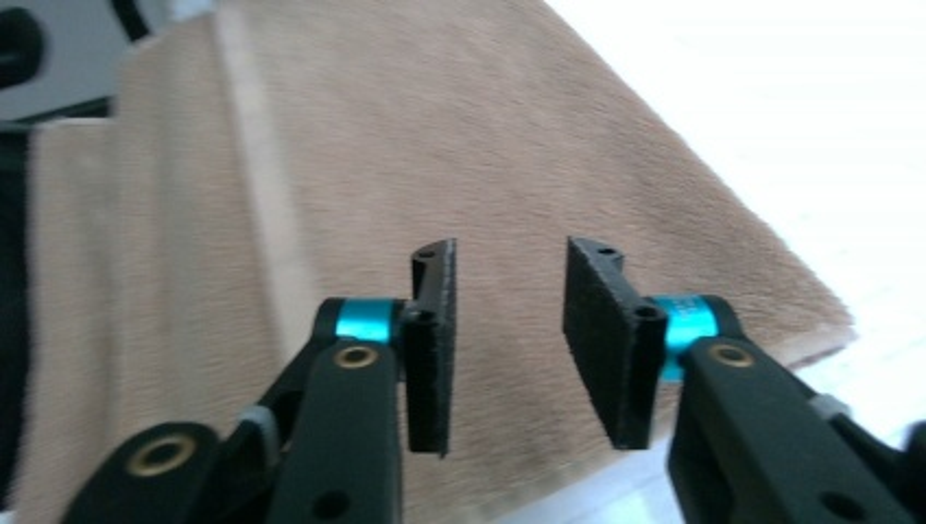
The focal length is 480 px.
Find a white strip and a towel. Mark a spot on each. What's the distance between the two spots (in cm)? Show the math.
White strip: at (287, 267), depth ≈ 19.9 cm
Towel: at (333, 134), depth ≈ 24.4 cm
Offset across the image ≈ 6.8 cm
Depth offset = 24.4 − 19.9 = 4.5 cm
Straight-line distance = √(offset across the image² + depth offset²) = √(6.8² + 4.5²) = 8.2 cm
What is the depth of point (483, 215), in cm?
20.8
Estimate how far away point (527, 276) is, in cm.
18.9
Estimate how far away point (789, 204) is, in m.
0.201
